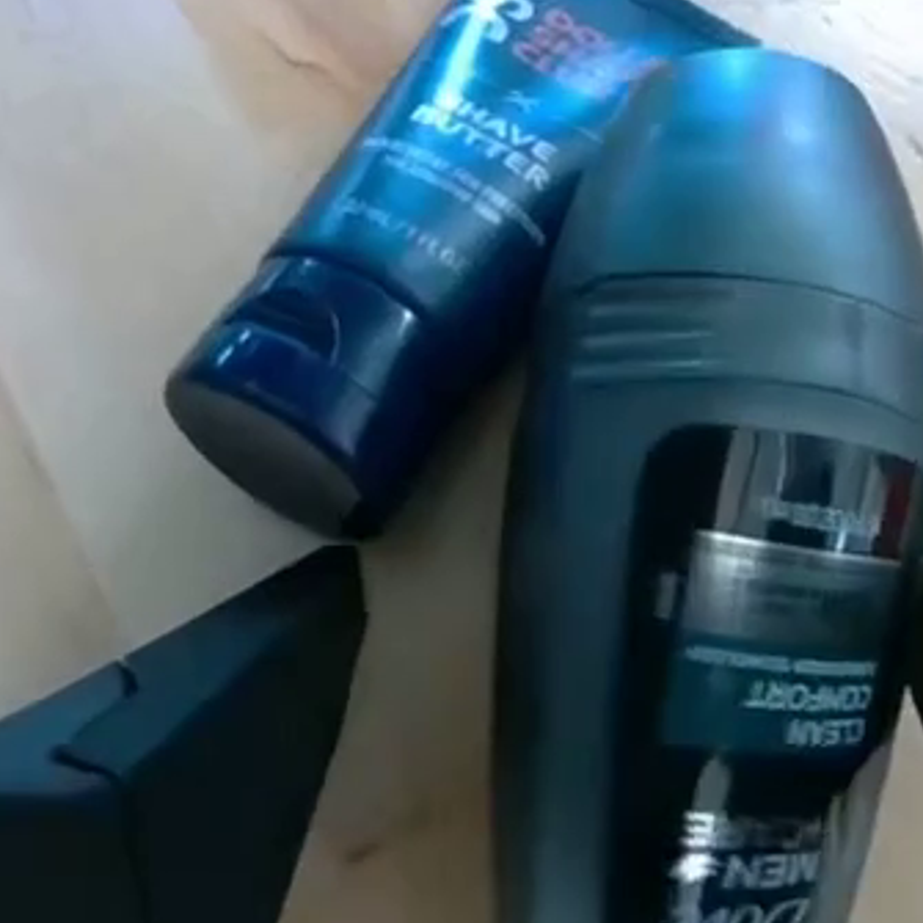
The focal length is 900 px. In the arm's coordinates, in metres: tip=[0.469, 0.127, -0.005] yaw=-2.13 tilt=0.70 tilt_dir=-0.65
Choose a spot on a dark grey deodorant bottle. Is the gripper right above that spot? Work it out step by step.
Dark grey deodorant bottle: pixel (742, 502)
Spot straight below the gripper: (647, 600)
Error right in the image: about 0.002 m
Error up in the image: about 0.001 m
Image right, in the arm's axes = (cos(yaw), sin(yaw)) = (cos(-2.13), sin(-2.13)) = (-0.531, -0.848)
Image up, in the arm's axes = (-sin(yaw), cos(yaw)) = (0.848, -0.531)
Move = error right * image right + error up * image up = 0.002 * (-0.531, -0.848) + 0.001 * (0.848, -0.531) = (0.000, -0.002) m
New position = tip + move = (0.469, 0.127) + (0.000, -0.002) = (0.469, 0.125) m
Length of the move = sqrt(0.000^2 + (-0.002)^2) = 0.002 m
Lined up (within 0.02 m)? 0.002 < 0.02, so yes
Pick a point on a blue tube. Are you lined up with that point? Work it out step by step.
Blue tube: pixel (422, 227)
Spot straight below the gripper: (647, 600)
Error right in the image: about -0.027 m
Error up in the image: about 0.036 m
Image right, in the arm's axes = (cos(yaw), sin(yaw)) = (cos(-2.13), sin(-2.13)) = (-0.531, -0.848)
Image up, in the arm's axes = (-sin(yaw), cos(yaw)) = (0.848, -0.531)
Move = error right * image right + error up * image up = -0.027 * (-0.531, -0.848) + 0.036 * (0.848, -0.531) = (0.045, 0.004) m
New position = tip + move = (0.469, 0.127) + (0.045, 0.004) = (0.514, 0.131) m
Length of the move = sqrt(0.045^2 + 0.004^2) = 0.045 m
Lined up (within 0.02 m)? 0.045 >= 0.02, so no
